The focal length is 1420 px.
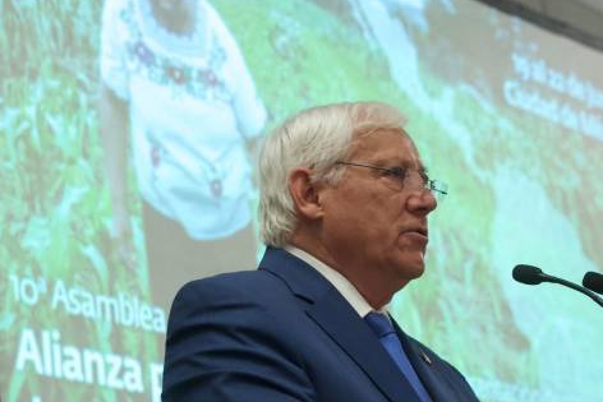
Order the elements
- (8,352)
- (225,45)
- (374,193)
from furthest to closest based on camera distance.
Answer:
(225,45) > (8,352) > (374,193)

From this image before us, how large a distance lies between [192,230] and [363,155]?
1840mm

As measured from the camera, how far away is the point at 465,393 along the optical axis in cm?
228

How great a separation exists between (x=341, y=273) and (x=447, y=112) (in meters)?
3.18

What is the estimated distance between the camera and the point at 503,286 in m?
5.10

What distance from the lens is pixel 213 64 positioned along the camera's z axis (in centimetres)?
419

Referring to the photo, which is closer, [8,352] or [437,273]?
[8,352]

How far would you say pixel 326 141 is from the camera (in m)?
2.17

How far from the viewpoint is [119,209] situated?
12.3 feet

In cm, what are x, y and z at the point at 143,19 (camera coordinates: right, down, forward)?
(-45, -52, 404)

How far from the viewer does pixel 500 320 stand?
502 centimetres

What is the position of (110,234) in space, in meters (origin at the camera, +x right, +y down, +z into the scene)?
(-0.50, 0.09, 3.71)

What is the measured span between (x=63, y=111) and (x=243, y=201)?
68 cm

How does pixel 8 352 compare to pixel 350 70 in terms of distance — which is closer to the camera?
pixel 8 352

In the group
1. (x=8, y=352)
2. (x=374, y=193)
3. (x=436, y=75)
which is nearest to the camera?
(x=374, y=193)

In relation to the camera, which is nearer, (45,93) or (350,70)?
(45,93)

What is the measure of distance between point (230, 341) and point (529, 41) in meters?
4.29

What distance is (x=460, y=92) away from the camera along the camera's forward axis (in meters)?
5.32

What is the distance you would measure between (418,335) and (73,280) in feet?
4.51

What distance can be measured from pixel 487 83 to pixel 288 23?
117cm

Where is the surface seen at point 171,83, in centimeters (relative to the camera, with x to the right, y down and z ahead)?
(-37, -33, 402)

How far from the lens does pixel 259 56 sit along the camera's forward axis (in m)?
4.41

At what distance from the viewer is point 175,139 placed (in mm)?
3976
